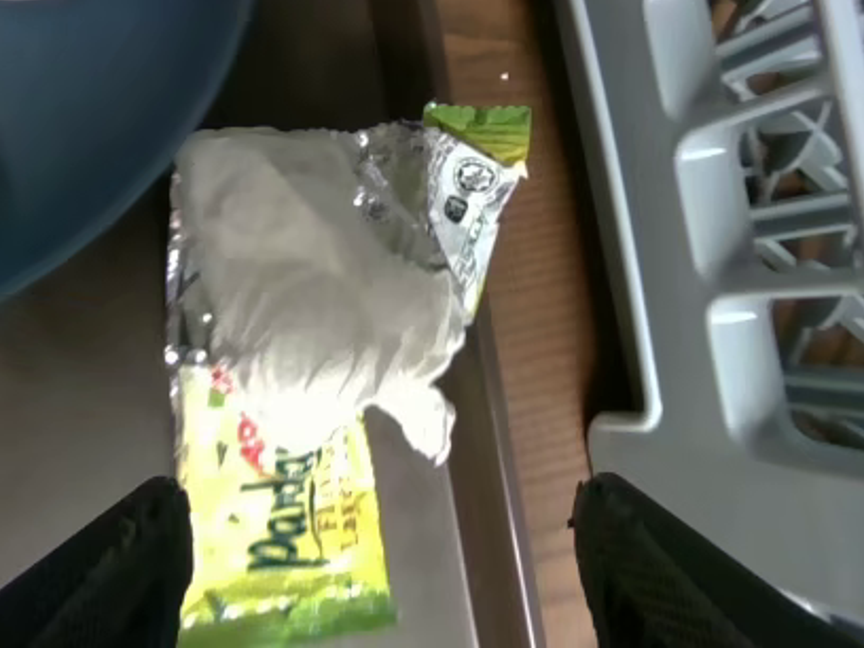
If you swept your gaze across the photo from one side edge to the other, which edge, left or right, should you start from to reach the crinkled yellow-green wrapper as late as possible?
Answer:
right
If the camera rolled a full turn around its lens axis, which side of the image would the crinkled yellow-green wrapper be on, left or right?
Answer:
left
